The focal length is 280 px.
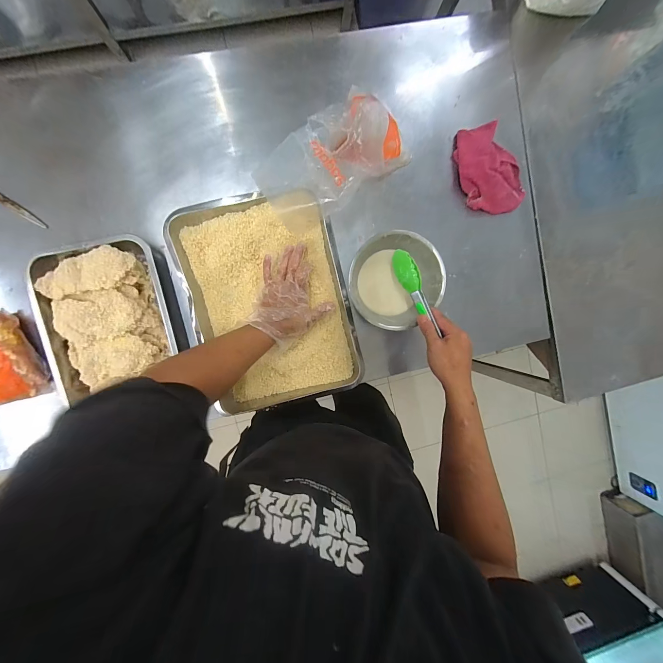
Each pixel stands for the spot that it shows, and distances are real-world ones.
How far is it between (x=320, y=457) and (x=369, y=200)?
48.3cm

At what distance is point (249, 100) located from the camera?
53.0 centimetres

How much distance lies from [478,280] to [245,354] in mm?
490

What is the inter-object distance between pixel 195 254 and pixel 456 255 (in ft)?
1.697

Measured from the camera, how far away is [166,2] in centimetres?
117.4

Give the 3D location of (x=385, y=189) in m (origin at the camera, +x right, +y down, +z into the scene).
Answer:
(0.108, -0.283, 0.560)

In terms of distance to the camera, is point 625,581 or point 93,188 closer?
point 93,188

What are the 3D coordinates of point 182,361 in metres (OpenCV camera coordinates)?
(-0.181, 0.037, 0.340)

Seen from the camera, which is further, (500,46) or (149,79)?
(500,46)

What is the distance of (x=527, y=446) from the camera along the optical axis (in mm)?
1656

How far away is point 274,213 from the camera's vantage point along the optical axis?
0.506 m

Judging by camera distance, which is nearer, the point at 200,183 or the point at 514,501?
the point at 200,183

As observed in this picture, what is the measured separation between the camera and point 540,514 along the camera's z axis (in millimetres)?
1699

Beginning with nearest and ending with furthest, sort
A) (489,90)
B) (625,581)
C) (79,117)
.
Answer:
1. (79,117)
2. (489,90)
3. (625,581)

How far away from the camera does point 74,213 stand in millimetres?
526

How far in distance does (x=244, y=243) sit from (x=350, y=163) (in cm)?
23.0

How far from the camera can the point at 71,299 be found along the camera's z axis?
1.550ft

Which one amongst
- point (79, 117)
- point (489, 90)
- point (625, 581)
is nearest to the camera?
point (79, 117)

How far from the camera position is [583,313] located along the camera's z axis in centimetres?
61.5

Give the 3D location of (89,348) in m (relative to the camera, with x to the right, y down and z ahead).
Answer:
(-0.413, 0.029, 0.480)

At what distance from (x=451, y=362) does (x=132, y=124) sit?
686 millimetres

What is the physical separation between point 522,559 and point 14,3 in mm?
3930

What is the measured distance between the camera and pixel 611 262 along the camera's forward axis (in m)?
0.602
